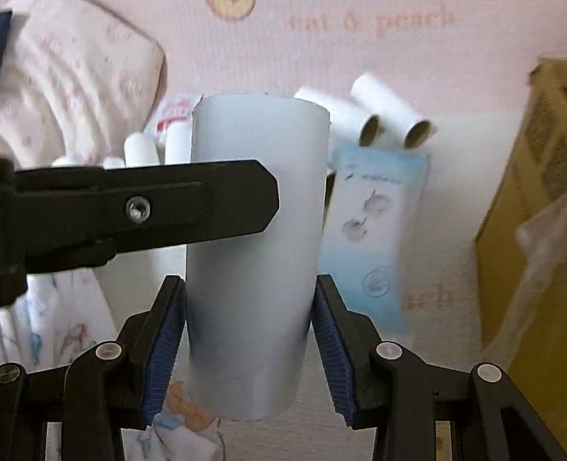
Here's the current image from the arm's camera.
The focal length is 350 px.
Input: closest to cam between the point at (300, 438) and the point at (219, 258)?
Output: I'd say the point at (219, 258).
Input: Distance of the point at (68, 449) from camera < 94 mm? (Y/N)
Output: Y
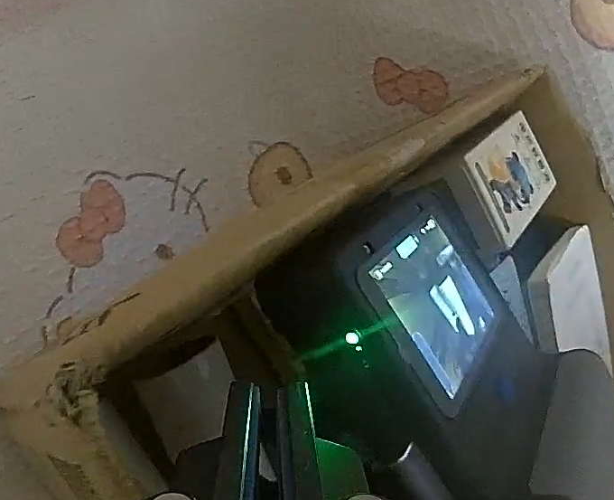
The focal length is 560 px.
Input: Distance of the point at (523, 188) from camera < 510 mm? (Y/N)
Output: Y
